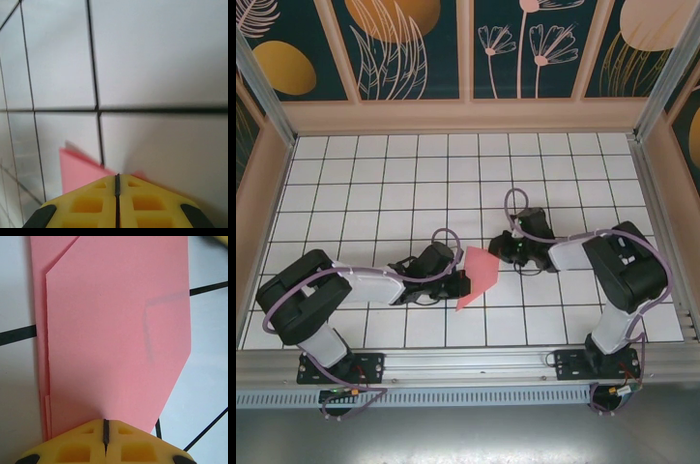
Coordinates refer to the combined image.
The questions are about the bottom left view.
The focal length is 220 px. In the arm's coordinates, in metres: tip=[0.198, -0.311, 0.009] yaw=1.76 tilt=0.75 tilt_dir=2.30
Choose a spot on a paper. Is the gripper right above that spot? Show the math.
Paper: pixel (114, 330)
Spot straight below the gripper: (101, 428)
Error right in the picture ≈ 0.006 m
Error up in the picture ≈ 0.044 m
Picture right, in the arm's axes = (cos(yaw), sin(yaw)) = (cos(1.76), sin(1.76)) = (-0.188, 0.982)
Picture up, in the arm's axes = (-sin(yaw), cos(yaw)) = (-0.982, -0.188)
Move = error right × picture right + error up × picture up = 0.006 × (-0.188, 0.982) + 0.044 × (-0.982, -0.188) = (-0.044, -0.002) m
New position = tip + move = (0.198, -0.311) + (-0.044, -0.002) = (0.154, -0.313) m
Distance to move = √((-0.044)² + (-0.002)²) = 0.044 m
Lined up (within 0.02 m)? 0.044 ≥ 0.02, so no
